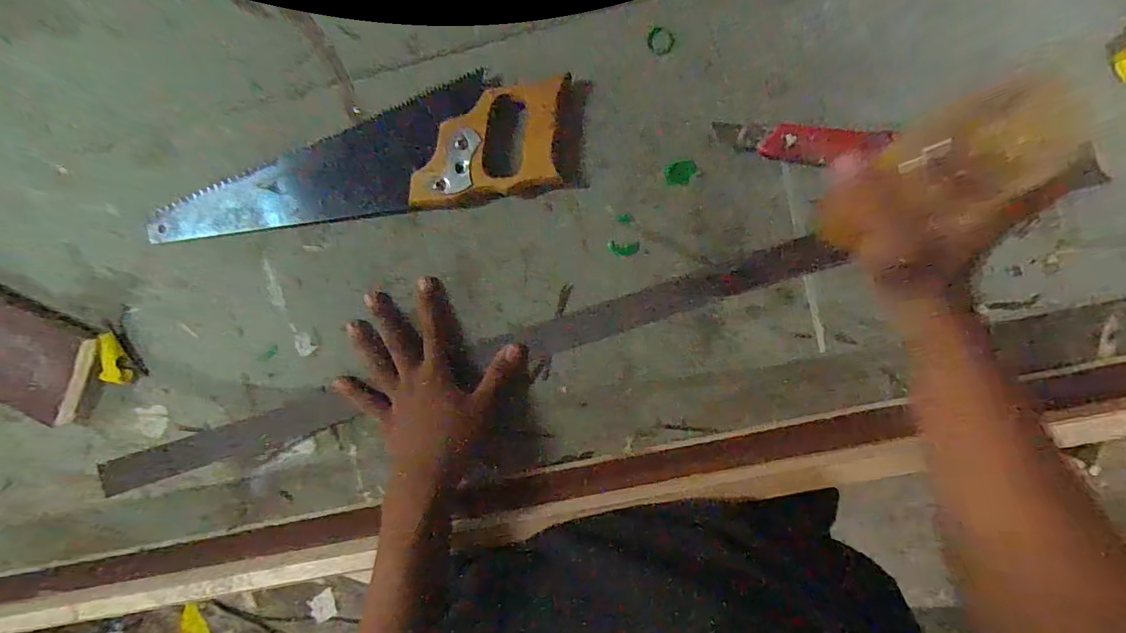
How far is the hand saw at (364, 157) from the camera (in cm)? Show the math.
Edge pixels: (151, 216), (558, 133)
Real size ≈ 37.3 cm
Size in pixels = √((558 - 151)² + (216 - 133)²) = 415 px
Focal length ≈ 490 px
Depth = focal length × real size / size in pixels = 490 × 37.3 / 415 = 44.0 cm
